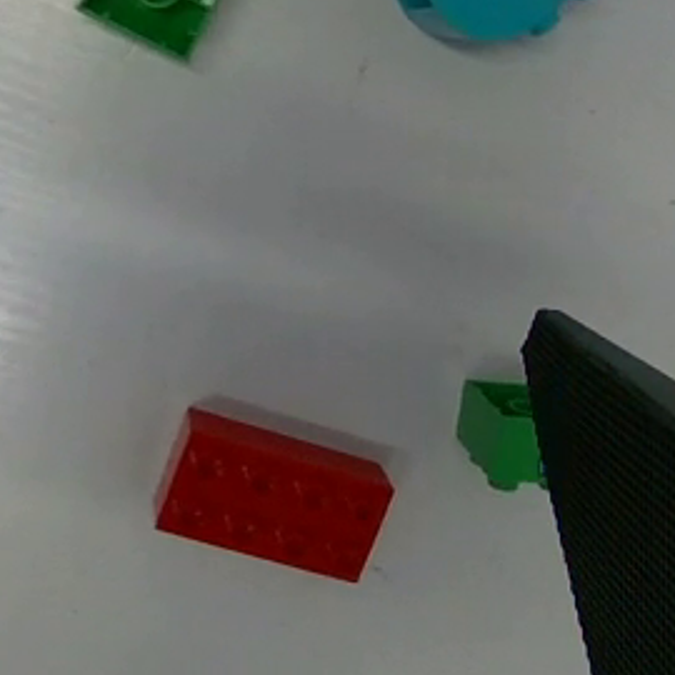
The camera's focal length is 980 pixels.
Looking at the picture, would you say the small green lego at 498,433 is left or right of the flat red lego at 273,493?
Answer:
right
Would the flat red lego at 273,493 be narrow enough to fit between fingers spread 63 mm apart? Answer yes or no.
Answer:
yes
